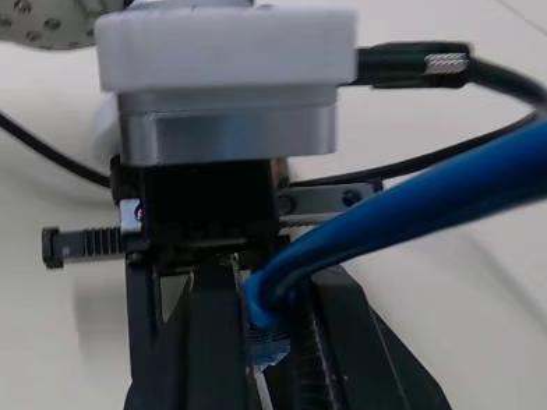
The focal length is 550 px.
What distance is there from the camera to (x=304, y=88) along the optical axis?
108 millimetres

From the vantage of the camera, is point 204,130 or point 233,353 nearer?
point 233,353

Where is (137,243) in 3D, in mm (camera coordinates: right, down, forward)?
(-38, 11, 151)

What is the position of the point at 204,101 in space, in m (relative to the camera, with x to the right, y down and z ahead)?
(-0.013, -0.020, 0.105)

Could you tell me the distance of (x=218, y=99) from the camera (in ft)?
0.345

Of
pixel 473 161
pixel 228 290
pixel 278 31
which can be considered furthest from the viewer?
pixel 278 31

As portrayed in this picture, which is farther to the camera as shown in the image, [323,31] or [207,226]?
[207,226]

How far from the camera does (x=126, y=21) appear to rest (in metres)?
0.095

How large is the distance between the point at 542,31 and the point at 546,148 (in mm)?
391

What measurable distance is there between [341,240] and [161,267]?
96mm

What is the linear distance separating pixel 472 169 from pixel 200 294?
0.039 meters

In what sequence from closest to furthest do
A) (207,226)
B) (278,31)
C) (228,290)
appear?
(228,290) → (278,31) → (207,226)

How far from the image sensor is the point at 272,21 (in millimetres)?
101

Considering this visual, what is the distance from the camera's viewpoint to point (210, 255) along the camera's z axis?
0.149 meters

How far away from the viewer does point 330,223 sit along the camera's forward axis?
6.7 centimetres

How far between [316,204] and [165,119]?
0.066 metres

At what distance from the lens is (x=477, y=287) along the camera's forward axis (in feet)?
0.750

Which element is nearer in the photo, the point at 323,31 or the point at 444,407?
the point at 444,407

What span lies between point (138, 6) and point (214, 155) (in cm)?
6.7

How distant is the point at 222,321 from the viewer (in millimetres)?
70

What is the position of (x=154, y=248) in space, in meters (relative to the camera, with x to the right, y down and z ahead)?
(-0.032, 0.012, 0.145)

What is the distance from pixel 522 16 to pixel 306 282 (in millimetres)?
392

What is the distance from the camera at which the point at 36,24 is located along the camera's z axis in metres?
0.174
